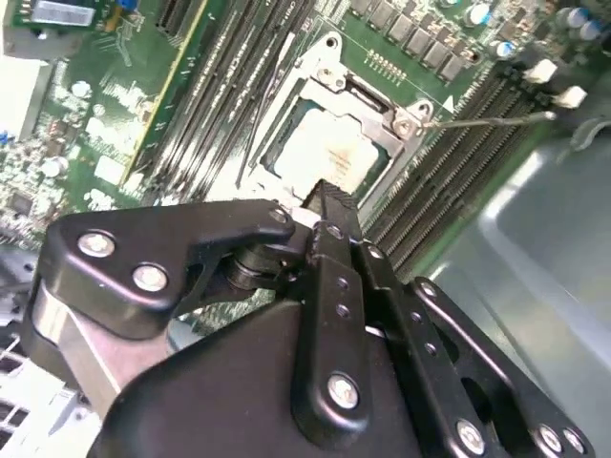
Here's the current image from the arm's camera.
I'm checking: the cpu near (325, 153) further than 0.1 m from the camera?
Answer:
yes
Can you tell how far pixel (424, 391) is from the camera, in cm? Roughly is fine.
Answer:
The camera is 7 cm from pixel (424, 391).
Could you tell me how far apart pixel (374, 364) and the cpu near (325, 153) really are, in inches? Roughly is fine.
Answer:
Straight line: 5 in.
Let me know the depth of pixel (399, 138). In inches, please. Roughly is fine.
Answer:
I'd say 8 in.
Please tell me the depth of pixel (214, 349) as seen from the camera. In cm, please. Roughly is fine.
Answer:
Roughly 7 cm from the viewpoint.
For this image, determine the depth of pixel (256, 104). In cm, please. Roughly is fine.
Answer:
19 cm or so.
